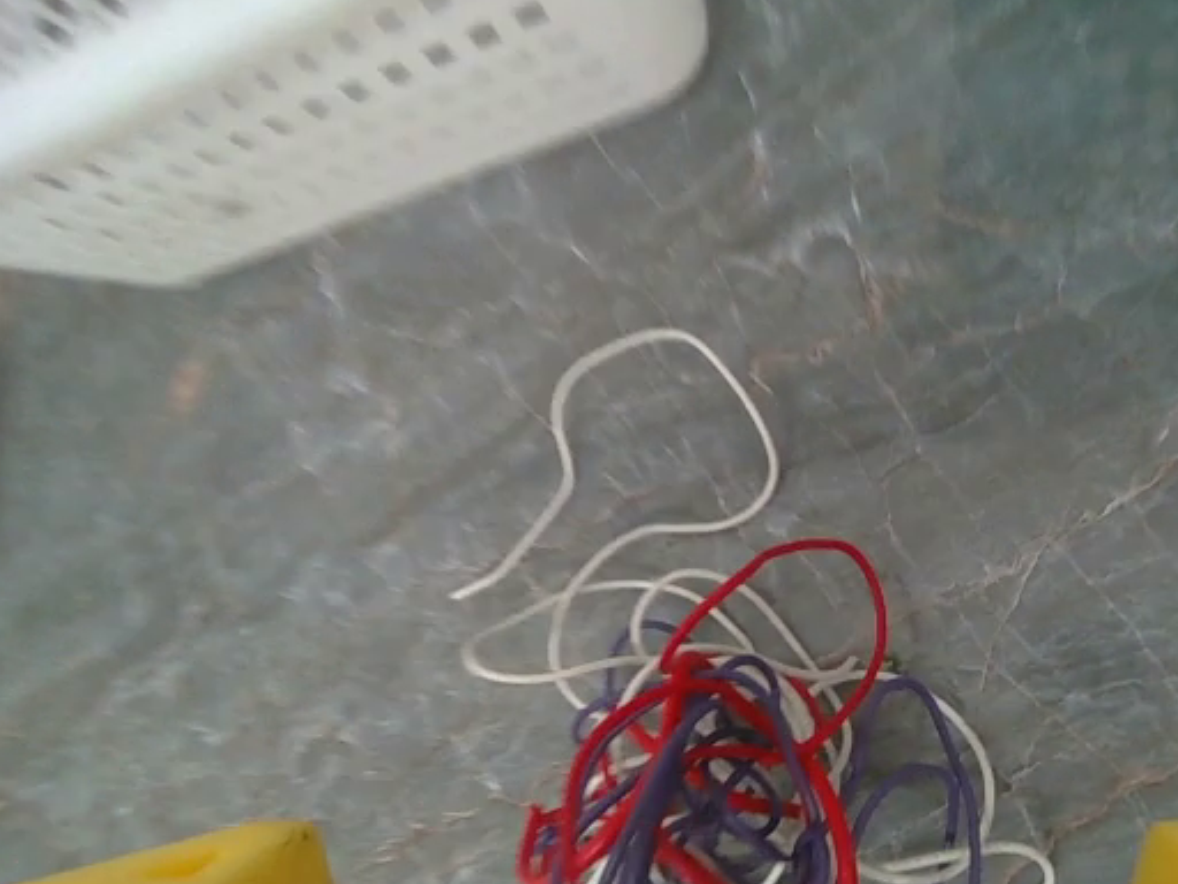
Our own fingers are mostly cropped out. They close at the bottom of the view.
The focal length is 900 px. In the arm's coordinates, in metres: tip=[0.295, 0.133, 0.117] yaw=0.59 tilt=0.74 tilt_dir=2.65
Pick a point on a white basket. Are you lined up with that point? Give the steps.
White basket: at (281, 127)
Where the gripper would land, going straight down: (924, 780)
Error right in the image ≈ -0.118 m
Error up in the image ≈ 0.138 m
Image right, in the arm's axes = (cos(yaw), sin(yaw)) = (cos(0.59), sin(0.59)) = (0.831, 0.556)
Image up, in the arm's axes = (-sin(yaw), cos(yaw)) = (-0.556, 0.831)
Move = error right · image right + error up · image up = -0.118 · (0.831, 0.556) + 0.138 · (-0.556, 0.831) = (-0.175, 0.049) m
Goal = tip + move = (0.295, 0.133) + (-0.175, 0.049) = (0.120, 0.182) m
Distance to move = √((-0.175)² + 0.049²) = 0.182 m
Lined up (within 0.02 m)? 0.182 ≥ 0.02, so no
